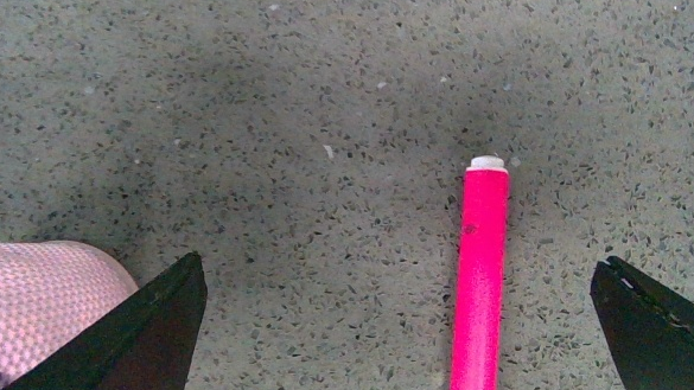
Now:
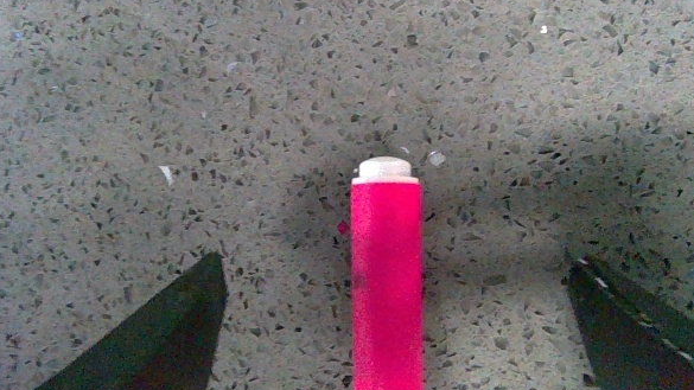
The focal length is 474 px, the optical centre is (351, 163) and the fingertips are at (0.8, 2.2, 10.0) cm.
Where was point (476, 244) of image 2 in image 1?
[536, 218]
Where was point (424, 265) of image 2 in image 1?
[505, 229]
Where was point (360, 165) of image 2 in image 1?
[472, 159]
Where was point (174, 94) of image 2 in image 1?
[339, 97]
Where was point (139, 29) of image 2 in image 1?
[315, 49]
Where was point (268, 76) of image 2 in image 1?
[408, 95]
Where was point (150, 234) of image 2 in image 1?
[312, 190]
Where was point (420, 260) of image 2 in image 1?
[505, 222]
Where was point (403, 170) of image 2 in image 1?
[499, 163]
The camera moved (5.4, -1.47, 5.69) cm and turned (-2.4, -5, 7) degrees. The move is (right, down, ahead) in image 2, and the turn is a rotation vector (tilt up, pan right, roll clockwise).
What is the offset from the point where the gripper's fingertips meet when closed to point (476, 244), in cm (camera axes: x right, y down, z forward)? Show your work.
In image 1: (536, 218)
Lens distortion: small
Without the rotation = (536, 218) rotated by (2.4, 5, -7) degrees = (589, 173)
Shift in x = 589 − 476 = 113 px
Pixels from centre = 589 − 351 = 238 px
Depth = (focal length × move right − pixels from centre × move ahead) ÷ shift = (474 × 5.4 − 238 × 5.69) ÷ 113 = (2559.6 − 1354.22) ÷ 113 = 1205.38 ÷ 113 = 10.7 cm
Right of the camera = (x − centre x) × depth ÷ focal length = (476 − 351) × 10.7 ÷ 474 = 2.8 cm
Down from the camera = (y − centre y) × depth ÷ focal length = (244 − 163) × 10.7 ÷ 474 = 1.8 cm
From the fingertips = (right, down, depth) − fingertips = (2.8, 1.8, 10.7) − (0.8, 2.2, 10.0) = (2.0, -0.4, 0.7) cm
Between the fingers? maybe
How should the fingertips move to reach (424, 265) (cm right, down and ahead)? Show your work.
In image 1: (505, 229)
Lens distortion: small
Without the rotation = (505, 229) rotated by (2.4, 5, -7) degrees = (557, 188)
Shift in x = 557 − 424 = 133 px
Pixels from centre = 557 − 351 = 206 px
Depth = (focal length × move right − pixels from centre × move ahead) ÷ shift = (474 × 5.4 − 206 × 5.69) ÷ 133 = (2559.6 − 1172.14) ÷ 133 = 1387.46 ÷ 133 = 10.4 cm
Right of the camera = (x − centre x) × depth ÷ focal length = (424 − 351) × 10.4 ÷ 474 = 1.6 cm
Down from the camera = (y − centre y) × depth ÷ focal length = (265 − 163) × 10.4 ÷ 474 = 2.2 cm
From the fingertips = (right, down, depth) − fingertips = (1.6, 2.2, 10.4) − (0.8, 2.2, 10.0) = (0.8, 0.0, 0.4) cm
Between the fingers? yes
